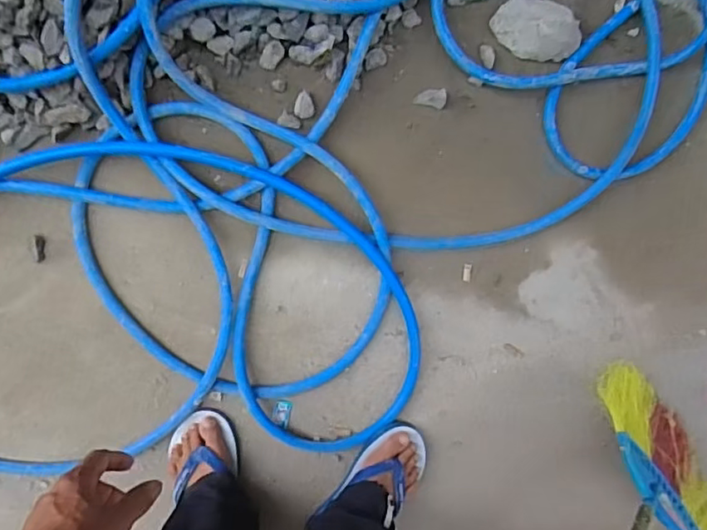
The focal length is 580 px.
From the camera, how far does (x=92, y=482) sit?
1.522 feet

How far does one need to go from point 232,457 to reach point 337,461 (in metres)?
0.162

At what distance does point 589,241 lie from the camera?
0.927 meters

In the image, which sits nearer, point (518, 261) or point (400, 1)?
point (400, 1)

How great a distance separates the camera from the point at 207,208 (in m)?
0.859

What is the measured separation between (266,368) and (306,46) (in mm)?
489

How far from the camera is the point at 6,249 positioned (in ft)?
2.864

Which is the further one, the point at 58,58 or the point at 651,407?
the point at 651,407

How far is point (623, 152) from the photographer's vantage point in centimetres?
88.7

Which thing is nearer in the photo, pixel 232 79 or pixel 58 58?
pixel 58 58

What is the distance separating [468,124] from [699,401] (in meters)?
0.608

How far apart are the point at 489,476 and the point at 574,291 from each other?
1.115 ft

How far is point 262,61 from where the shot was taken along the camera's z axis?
86.1 centimetres

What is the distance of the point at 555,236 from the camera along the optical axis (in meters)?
0.923

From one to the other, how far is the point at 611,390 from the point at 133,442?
0.735 m

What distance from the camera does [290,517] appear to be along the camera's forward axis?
0.928m

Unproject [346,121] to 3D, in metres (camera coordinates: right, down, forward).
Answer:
(-0.011, -0.222, 0.896)

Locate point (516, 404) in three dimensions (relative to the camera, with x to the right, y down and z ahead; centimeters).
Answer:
(26.9, 23.1, 95.1)

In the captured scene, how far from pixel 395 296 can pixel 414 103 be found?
29.8cm

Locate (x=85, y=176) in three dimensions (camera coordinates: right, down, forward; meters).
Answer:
(-0.387, -0.128, 0.854)

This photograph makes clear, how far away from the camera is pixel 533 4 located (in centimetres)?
84.5
